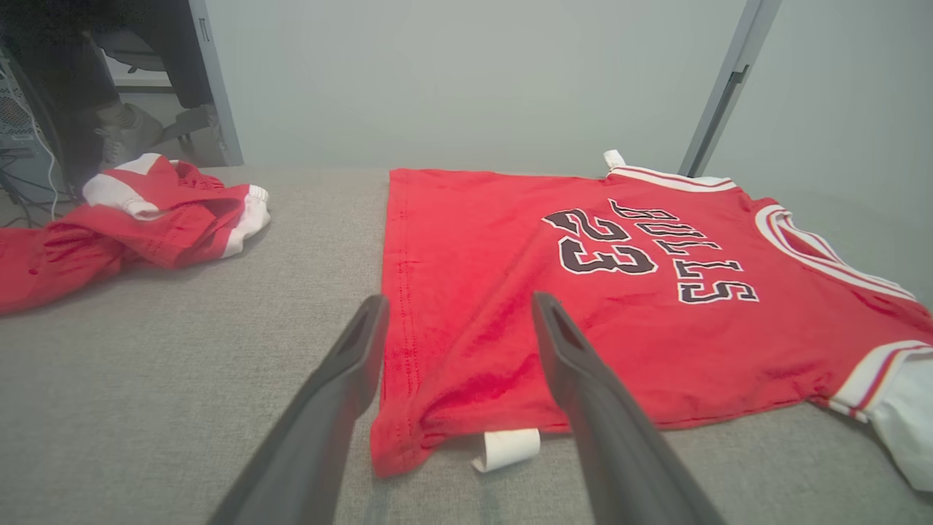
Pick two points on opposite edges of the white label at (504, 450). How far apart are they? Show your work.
Physical span ≈ 2.6 cm
Opposite edges: (483, 452), (540, 448)
Span in pixels = √((540 − 483)² + (452 − 448)²) = 57 px
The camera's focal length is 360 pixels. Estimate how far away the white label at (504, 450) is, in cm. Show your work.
Depth = focal length × physical span / span in pixels = 360 × 2.6 / 57 = 16.4 cm
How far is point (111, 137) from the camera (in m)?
1.027
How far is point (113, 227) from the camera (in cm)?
21.6
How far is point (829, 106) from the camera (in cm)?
74.3
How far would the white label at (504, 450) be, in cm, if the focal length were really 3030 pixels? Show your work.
Depth = focal length × physical span / span in pixels = 3030 × 2.6 / 57 = 138.2 cm
